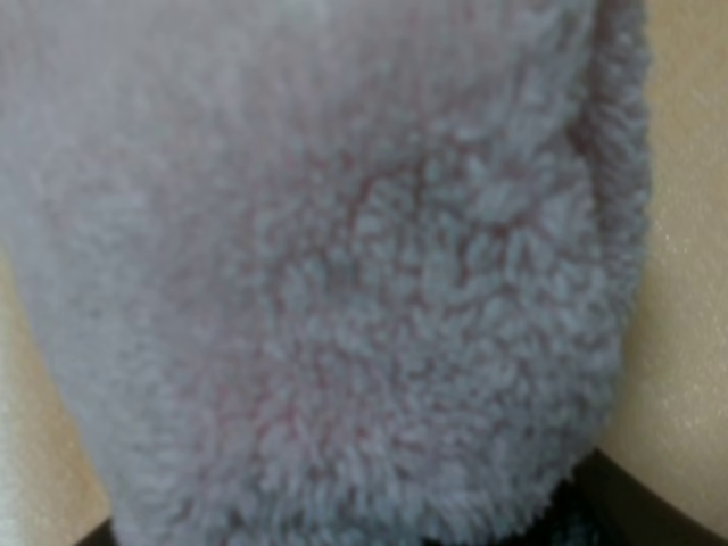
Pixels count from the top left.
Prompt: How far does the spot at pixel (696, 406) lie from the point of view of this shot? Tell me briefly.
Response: About 145 millimeters.

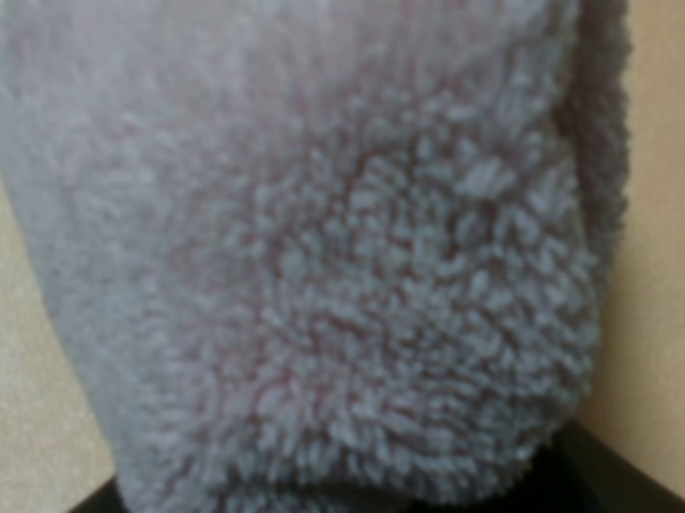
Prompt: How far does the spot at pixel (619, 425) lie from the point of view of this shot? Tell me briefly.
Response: About 142 millimeters.

